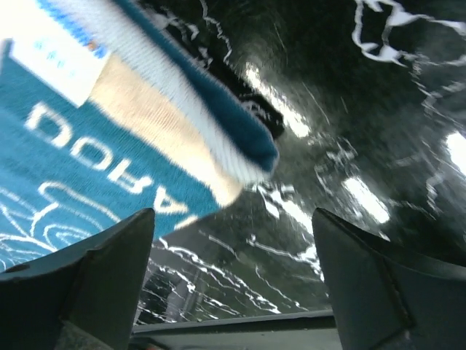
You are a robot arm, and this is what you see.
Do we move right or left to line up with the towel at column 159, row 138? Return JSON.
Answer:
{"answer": "left"}
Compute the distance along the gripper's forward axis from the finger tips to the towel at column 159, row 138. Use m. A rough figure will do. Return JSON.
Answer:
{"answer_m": 0.03}
